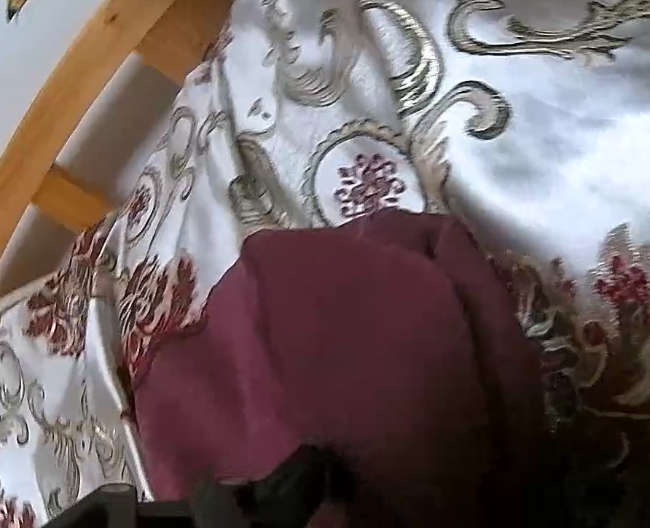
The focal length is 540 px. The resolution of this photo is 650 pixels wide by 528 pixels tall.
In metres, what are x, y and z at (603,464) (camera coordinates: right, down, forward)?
(0.072, 0.052, 0.122)

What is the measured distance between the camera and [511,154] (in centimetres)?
16.9

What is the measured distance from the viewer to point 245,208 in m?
0.298

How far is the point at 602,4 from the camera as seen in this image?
0.165 metres

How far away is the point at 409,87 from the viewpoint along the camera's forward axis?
0.692 feet

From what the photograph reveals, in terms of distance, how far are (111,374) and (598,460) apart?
32.1 cm

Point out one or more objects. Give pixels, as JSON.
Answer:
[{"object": "garment", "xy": [350, 359]}]

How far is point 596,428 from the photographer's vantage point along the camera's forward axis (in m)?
0.125

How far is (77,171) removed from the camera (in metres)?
0.524

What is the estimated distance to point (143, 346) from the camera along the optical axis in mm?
339

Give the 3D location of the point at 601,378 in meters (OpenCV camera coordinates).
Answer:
(0.073, 0.030, 0.129)

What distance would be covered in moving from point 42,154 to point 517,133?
481mm

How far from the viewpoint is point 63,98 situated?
1.539 feet

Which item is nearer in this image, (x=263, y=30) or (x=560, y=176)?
(x=560, y=176)

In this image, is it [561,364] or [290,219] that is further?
[290,219]

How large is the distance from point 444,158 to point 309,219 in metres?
0.097

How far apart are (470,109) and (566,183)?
0.054 m

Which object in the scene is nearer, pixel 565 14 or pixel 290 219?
pixel 565 14
